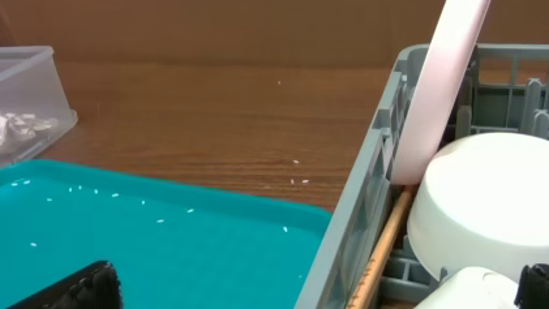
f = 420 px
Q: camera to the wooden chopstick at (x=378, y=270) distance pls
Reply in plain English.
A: Close to 23.2cm.
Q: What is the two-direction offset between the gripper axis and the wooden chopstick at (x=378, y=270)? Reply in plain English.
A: Move 3.2cm to the right and 9.5cm down.
